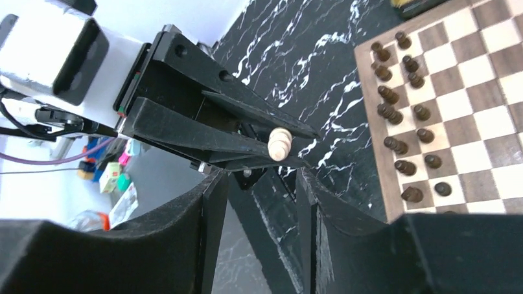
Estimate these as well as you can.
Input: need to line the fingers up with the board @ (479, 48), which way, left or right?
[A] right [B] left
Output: [A]
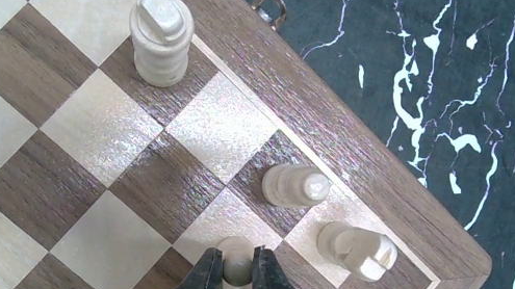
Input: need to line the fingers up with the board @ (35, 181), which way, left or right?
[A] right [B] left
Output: [B]
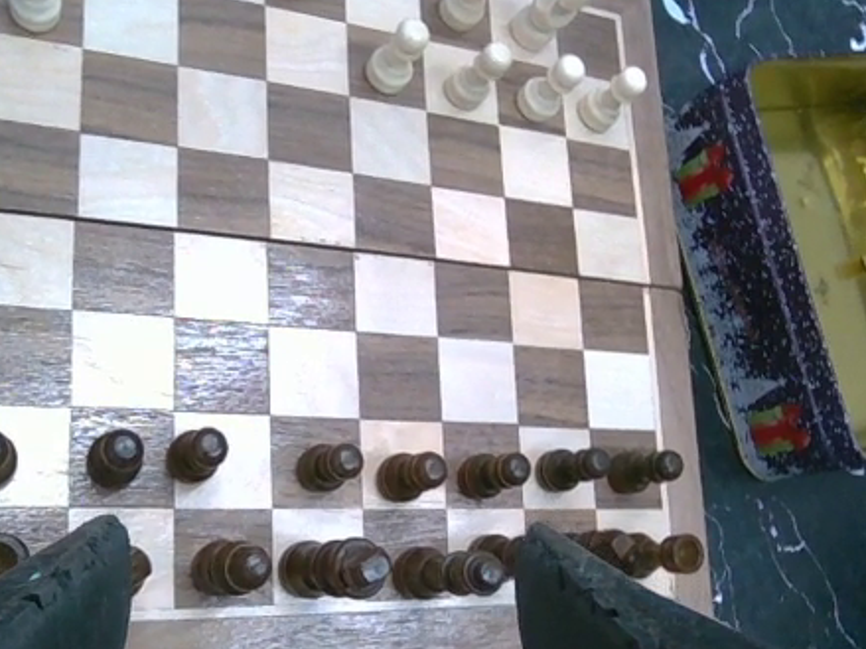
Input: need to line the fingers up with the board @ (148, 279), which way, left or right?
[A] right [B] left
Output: [B]
